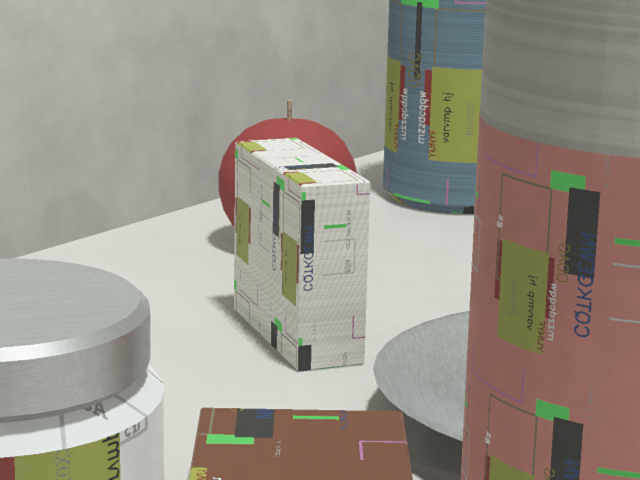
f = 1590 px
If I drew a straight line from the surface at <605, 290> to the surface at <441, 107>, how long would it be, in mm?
Just about 542 mm.

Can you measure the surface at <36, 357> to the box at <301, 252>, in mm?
Close to 344 mm.

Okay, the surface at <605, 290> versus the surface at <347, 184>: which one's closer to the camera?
The surface at <605, 290> is closer to the camera.

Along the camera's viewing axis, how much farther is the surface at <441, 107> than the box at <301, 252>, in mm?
It's 248 mm farther away.

